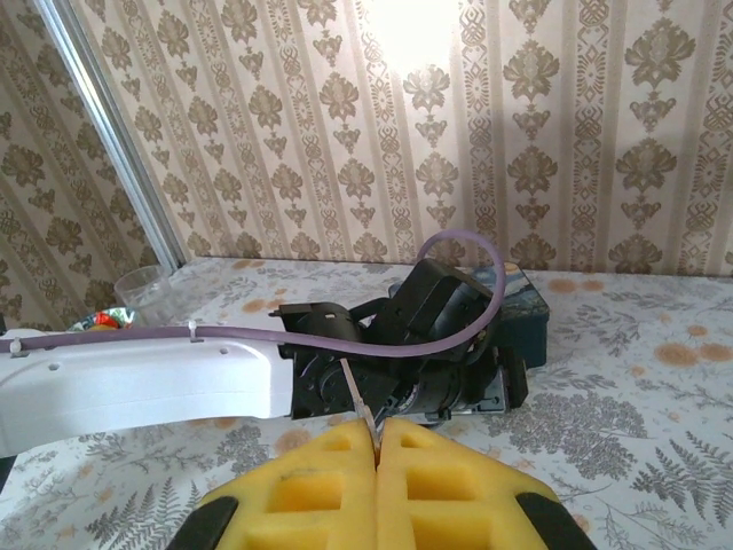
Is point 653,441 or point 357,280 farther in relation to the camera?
point 357,280

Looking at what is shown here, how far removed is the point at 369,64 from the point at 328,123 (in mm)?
117

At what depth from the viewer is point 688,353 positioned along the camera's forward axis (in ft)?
1.655

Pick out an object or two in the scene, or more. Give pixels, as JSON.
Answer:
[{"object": "slim key", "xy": [368, 413]}]

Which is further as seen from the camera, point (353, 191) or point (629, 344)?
point (353, 191)

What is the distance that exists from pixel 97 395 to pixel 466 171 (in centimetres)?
57.0

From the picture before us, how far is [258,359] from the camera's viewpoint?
282 mm

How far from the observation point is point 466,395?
39.2 cm

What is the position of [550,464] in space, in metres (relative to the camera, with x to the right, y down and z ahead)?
(0.172, 0.181, 0.422)

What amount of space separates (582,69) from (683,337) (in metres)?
0.349

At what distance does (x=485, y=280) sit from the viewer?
56.7 centimetres

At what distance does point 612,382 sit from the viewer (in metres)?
0.491

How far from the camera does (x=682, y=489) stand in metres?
0.380

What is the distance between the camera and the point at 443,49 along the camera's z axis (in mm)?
604

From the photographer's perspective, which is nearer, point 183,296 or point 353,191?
point 353,191

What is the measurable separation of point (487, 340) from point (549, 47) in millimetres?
418

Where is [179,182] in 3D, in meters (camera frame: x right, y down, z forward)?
(-0.396, -0.191, 0.926)

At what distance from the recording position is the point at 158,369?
0.265m
